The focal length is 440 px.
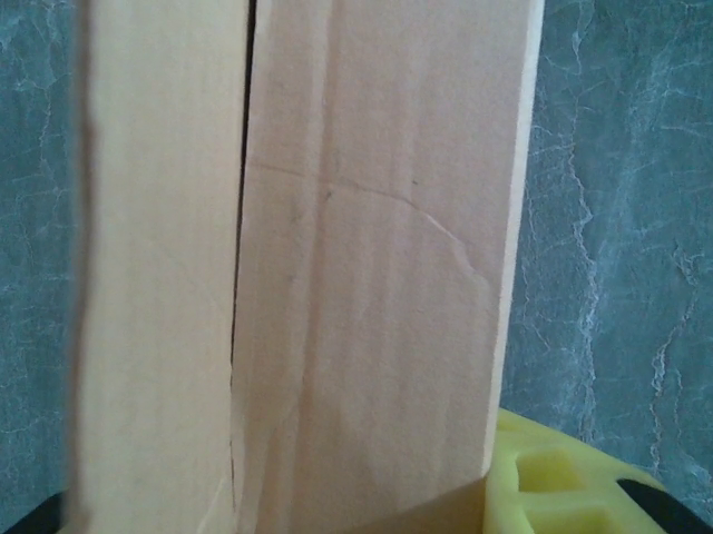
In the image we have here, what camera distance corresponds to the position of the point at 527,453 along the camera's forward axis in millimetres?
69

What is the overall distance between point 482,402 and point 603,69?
14.5 cm

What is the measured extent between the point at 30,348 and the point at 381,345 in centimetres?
18.4

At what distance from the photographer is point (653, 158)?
0.500 feet

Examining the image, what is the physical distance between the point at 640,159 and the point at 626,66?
0.108ft

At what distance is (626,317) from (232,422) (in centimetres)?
14.9

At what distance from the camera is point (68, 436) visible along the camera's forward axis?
18.2 cm

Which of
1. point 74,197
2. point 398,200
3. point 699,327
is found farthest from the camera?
point 74,197

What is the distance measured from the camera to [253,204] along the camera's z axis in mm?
61

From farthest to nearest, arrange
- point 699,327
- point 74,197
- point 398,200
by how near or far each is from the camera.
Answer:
1. point 74,197
2. point 699,327
3. point 398,200

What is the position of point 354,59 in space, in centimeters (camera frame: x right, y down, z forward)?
(0.1, -2.8, 5.8)

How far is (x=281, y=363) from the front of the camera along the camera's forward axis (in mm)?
63

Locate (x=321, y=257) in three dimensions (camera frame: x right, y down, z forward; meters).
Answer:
(-0.004, -0.001, 0.061)

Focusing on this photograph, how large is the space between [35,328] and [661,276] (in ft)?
0.800

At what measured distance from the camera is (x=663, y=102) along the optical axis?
15.1 centimetres

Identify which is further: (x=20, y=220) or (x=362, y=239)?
(x=20, y=220)

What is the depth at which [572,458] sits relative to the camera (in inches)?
2.64

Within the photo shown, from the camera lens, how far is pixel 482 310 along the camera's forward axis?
2.38 inches

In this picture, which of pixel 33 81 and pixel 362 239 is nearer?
pixel 362 239

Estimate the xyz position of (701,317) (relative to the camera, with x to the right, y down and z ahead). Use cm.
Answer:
(12.4, 1.8, 15.4)

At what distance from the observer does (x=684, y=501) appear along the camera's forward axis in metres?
0.159

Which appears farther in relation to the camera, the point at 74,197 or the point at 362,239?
the point at 74,197

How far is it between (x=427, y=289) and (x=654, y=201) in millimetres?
136
